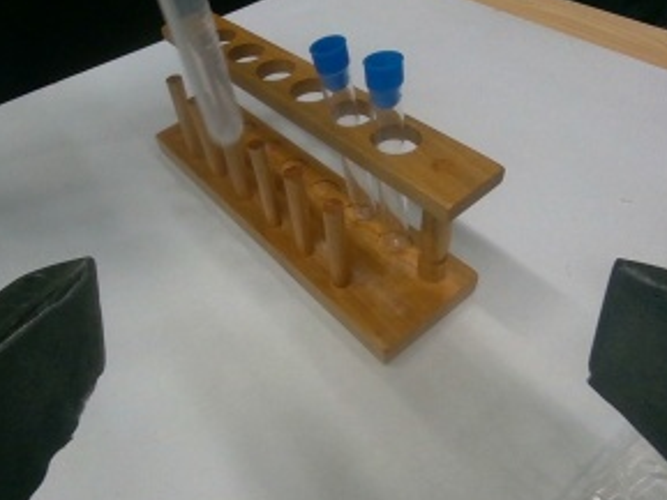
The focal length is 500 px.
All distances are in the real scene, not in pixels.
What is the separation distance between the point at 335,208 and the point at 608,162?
212mm

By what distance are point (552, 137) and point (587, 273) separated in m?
0.119

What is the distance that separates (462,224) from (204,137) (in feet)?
0.539

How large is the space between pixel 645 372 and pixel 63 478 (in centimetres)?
23.5

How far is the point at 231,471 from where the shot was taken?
0.219 m

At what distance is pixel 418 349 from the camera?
255mm

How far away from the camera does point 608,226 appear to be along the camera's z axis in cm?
30.1

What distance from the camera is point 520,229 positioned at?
303 mm

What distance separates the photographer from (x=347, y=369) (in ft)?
0.818

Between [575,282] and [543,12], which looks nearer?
[575,282]

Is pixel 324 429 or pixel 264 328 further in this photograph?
pixel 264 328

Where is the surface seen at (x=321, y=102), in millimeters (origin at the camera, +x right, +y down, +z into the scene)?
(-6, -74, 253)

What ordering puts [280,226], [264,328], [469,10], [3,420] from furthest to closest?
1. [469,10]
2. [280,226]
3. [264,328]
4. [3,420]

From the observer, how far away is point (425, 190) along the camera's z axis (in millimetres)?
206

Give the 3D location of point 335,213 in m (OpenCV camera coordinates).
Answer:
(0.001, -0.016, 0.224)

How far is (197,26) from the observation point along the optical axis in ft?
0.594

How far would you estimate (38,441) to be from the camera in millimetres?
65

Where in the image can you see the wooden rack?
(326,190)
